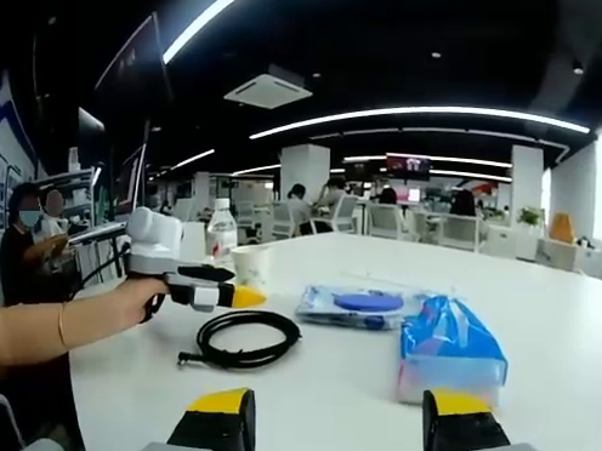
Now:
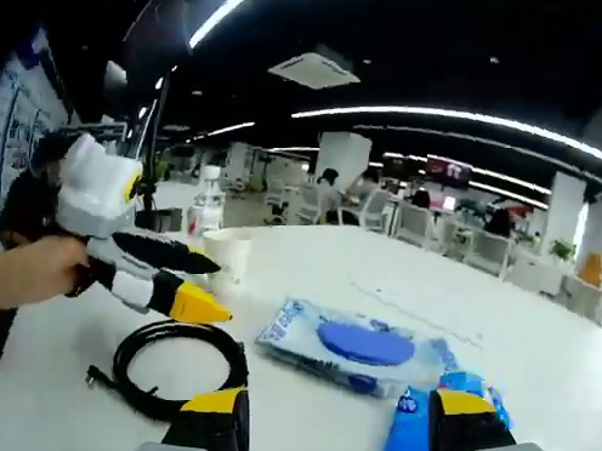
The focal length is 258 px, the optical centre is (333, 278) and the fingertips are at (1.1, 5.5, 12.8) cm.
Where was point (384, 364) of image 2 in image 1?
[385, 310]
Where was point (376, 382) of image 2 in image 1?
[383, 319]
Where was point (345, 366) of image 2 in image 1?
[360, 313]
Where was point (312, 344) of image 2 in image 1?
[334, 307]
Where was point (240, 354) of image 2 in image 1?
[289, 322]
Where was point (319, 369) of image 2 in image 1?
[344, 319]
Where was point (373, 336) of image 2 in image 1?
[372, 298]
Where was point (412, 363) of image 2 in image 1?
[404, 307]
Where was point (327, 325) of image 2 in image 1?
[339, 297]
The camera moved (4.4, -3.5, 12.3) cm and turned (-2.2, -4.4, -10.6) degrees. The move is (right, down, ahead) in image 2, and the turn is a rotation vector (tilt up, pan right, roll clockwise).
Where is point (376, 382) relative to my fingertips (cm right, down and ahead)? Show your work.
In image 1: (383, 319)
Lens distortion: too large to triangulate
Estimated depth ≈ 20.3 cm
Right of the camera ≈ 3.7 cm
Down from the camera ≈ 8.8 cm
Offset = (right, down, depth) − fingertips = (3.7, 8.8, 20.3) − (1.1, 5.5, 12.8) = (2.6, 3.3, 7.5) cm
Would the fingertips close on that exact spot? no
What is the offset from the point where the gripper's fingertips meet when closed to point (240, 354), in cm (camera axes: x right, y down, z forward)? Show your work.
In image 1: (289, 322)
Lens distortion: too large to triangulate
Estimated depth ≈ 21.8 cm
Right of the camera ≈ -8.5 cm
Down from the camera ≈ 7.0 cm
Offset = (right, down, depth) − fingertips = (-8.5, 7.0, 21.8) − (1.1, 5.5, 12.8) = (-9.6, 1.5, 9.0) cm
Would the fingertips close on that exact spot? no
